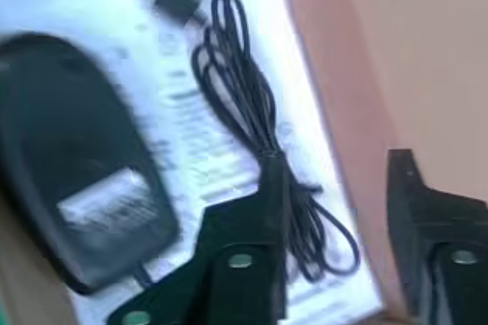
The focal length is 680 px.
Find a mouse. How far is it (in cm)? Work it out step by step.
Pixel: (70, 160)
Opposite edges: (7, 38), (134, 273)
Size in pixels = √((134 − 7)² + (273 − 38)²) = 267 px
Real size ≈ 10.9 cm
Depth = focal length × real size / size in pixels = 680 × 10.9 / 267 = 27.8 cm
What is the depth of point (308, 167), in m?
0.35
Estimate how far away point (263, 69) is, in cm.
34.3
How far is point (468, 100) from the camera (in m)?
0.34
